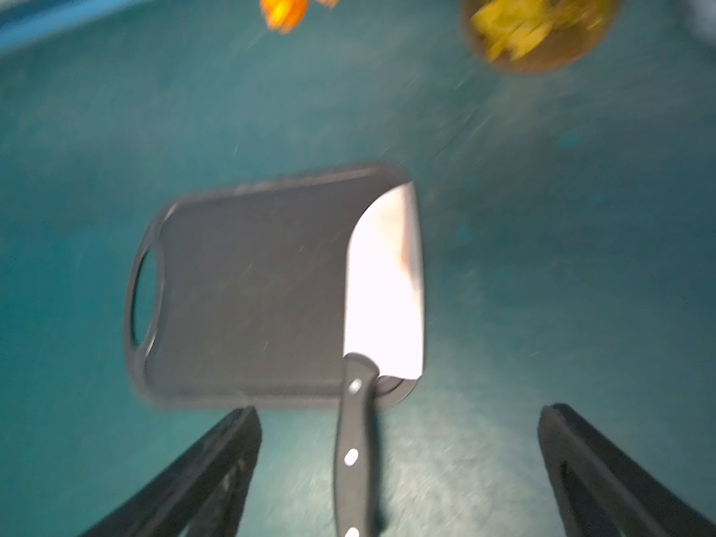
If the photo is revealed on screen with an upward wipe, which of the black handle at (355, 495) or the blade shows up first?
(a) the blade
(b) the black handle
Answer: b
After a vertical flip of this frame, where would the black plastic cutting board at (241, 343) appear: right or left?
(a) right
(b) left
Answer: b
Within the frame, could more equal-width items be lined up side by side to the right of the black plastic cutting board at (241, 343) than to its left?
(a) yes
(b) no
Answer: a
